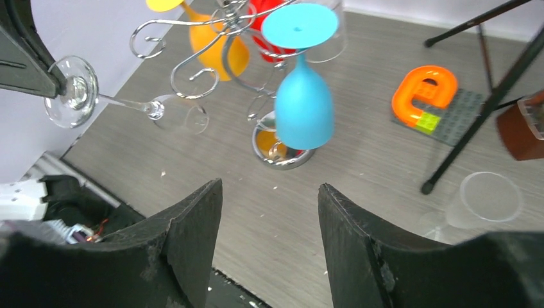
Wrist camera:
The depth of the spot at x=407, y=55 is 62.9 cm.
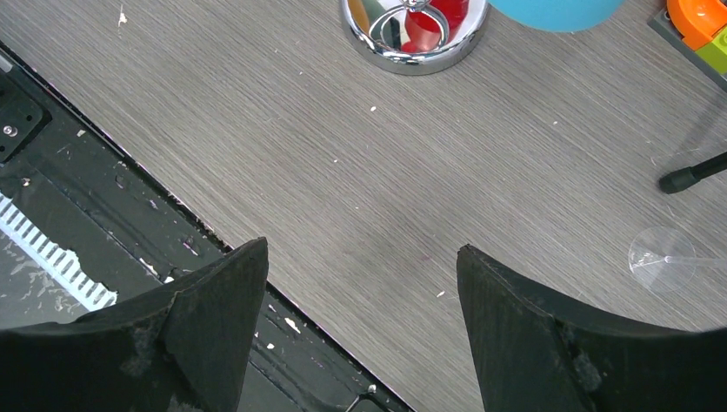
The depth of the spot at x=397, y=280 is 34.9 cm.
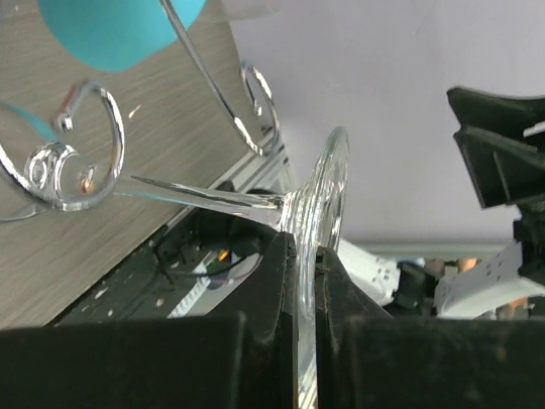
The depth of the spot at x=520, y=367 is 3.1 cm.
